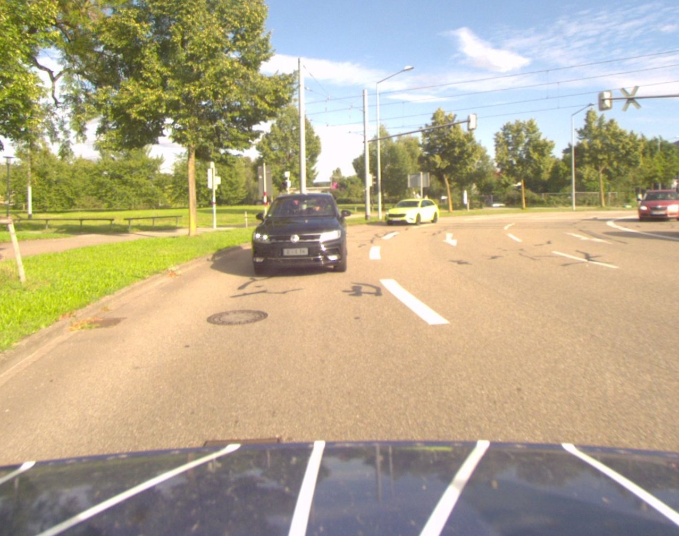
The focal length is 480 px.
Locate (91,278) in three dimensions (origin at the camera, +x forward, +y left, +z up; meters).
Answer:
(9.84, 5.10, -0.18)

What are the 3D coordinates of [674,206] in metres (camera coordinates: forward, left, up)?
(22.43, -15.14, 2.88)

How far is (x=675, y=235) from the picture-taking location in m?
16.3

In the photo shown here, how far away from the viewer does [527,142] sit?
47086 millimetres

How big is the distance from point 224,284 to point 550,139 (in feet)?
141

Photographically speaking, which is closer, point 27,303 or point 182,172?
point 27,303

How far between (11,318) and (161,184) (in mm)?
62487

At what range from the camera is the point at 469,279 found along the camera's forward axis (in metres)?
9.44

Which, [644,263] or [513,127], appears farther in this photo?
[513,127]

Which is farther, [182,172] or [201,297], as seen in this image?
[182,172]

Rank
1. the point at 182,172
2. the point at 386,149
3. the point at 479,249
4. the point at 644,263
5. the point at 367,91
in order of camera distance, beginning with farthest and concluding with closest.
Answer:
1. the point at 182,172
2. the point at 386,149
3. the point at 367,91
4. the point at 479,249
5. the point at 644,263

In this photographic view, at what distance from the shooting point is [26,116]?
7506 millimetres

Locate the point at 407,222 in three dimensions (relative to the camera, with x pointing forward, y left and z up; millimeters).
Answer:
(26375, -3595, 2533)

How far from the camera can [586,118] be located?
164 ft

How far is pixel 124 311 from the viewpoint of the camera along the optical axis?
7.57m

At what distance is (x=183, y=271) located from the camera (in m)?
10.9

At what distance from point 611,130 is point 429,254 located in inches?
1763

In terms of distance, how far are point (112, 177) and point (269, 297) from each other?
195ft

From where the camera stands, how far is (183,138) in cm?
1498

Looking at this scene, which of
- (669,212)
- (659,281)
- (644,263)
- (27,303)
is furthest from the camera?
(669,212)

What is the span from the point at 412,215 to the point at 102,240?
50.3ft

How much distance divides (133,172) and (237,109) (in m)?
49.1

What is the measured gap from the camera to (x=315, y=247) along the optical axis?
29.5 feet
